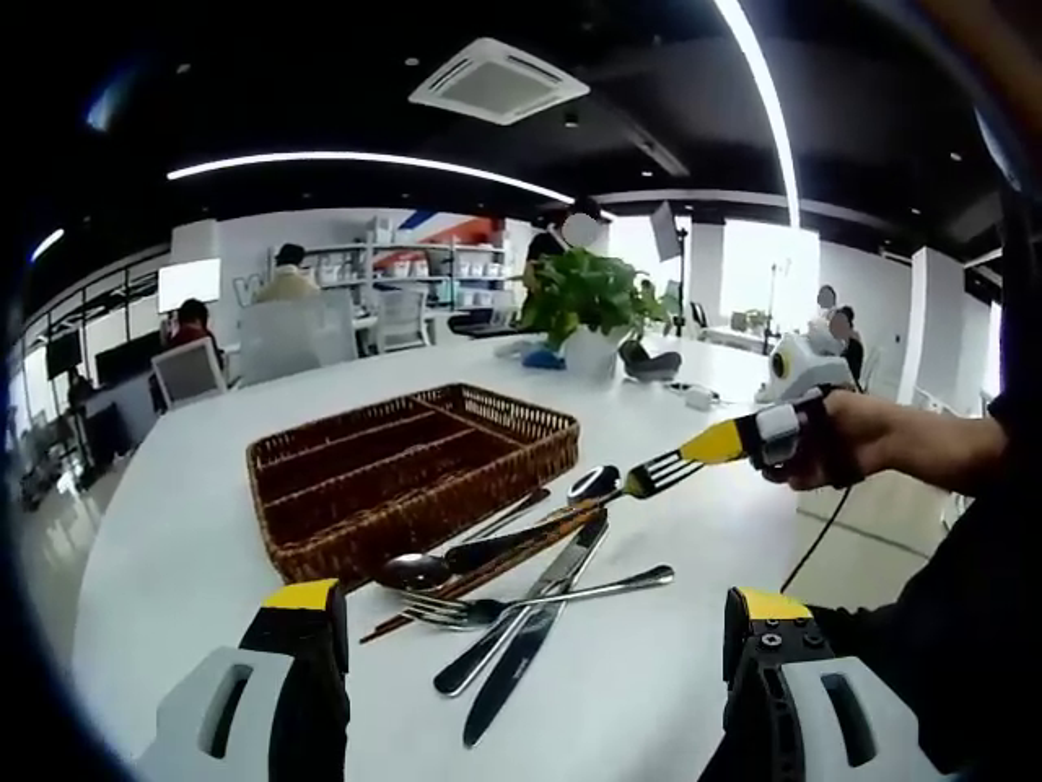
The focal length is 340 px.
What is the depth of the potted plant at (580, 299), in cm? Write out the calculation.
Real size ≈ 25.6 cm
Edge pixels: (540, 262), (623, 339)
Size in the image = √((623 - 540)² + (339 - 262)²) = 113 px
Distance from the camera = focal length · real size / size in the image = 340 · 25.6 / 113 = 77.0 cm
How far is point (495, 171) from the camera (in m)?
3.322
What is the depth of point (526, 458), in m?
0.326
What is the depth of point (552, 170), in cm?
341.4
